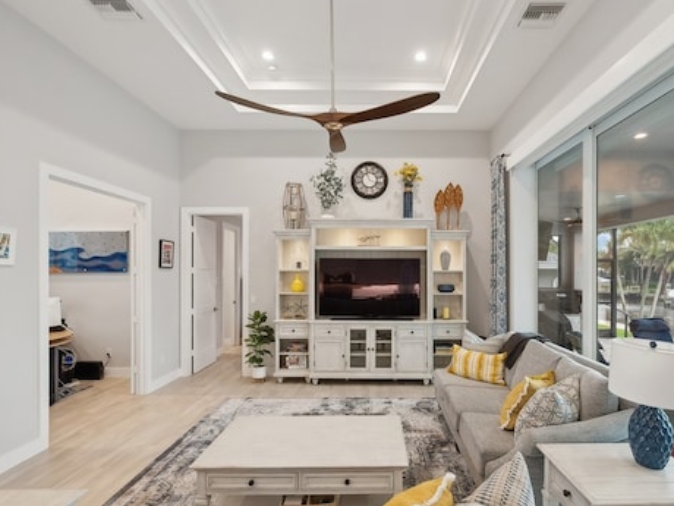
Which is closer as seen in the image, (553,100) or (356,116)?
(356,116)

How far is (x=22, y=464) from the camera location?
320cm

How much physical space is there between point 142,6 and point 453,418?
3.76 m

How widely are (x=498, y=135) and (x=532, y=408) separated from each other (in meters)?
3.80

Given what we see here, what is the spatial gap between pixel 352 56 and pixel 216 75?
4.69 ft

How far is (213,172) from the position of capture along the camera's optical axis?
5.87 m

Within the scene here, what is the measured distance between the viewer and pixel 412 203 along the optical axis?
17.8ft

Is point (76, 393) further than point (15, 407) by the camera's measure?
Yes

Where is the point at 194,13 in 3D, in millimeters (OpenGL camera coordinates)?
(-1084, 1856, -3422)

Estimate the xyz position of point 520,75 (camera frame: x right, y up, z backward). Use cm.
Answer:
(179, 170, -382)

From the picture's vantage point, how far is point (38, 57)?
11.8 feet

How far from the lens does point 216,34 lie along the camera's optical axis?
3757 millimetres

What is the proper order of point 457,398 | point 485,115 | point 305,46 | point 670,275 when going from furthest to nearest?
point 485,115
point 305,46
point 457,398
point 670,275

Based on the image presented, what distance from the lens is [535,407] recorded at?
83.9 inches

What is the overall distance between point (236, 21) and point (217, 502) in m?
3.63

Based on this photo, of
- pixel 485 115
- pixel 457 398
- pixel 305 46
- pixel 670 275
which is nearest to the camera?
pixel 670 275

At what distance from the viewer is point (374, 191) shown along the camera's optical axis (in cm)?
556

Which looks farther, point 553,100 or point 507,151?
point 507,151

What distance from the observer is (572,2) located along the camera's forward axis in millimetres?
2748

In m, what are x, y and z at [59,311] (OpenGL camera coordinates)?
(-3.27, -0.72, -5.23)

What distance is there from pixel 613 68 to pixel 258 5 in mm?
2620

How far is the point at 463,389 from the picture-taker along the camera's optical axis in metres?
3.20

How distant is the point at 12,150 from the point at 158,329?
101 inches
